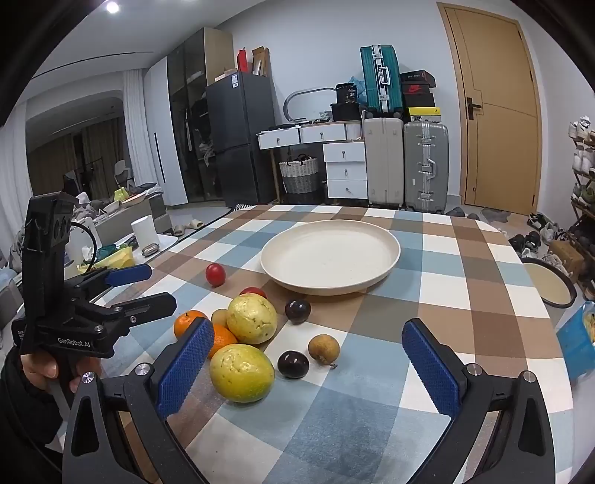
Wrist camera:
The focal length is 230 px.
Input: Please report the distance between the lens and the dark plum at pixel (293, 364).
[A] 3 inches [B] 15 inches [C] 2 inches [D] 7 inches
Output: [D]
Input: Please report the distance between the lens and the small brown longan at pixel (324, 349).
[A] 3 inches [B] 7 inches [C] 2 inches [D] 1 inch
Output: [B]
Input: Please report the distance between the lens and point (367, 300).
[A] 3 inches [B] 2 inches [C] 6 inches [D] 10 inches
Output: [D]
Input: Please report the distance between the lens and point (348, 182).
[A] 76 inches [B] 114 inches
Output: [A]
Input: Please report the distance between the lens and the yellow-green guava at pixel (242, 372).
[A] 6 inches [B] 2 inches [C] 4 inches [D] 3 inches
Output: [A]
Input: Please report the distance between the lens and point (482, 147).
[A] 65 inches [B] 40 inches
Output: [A]
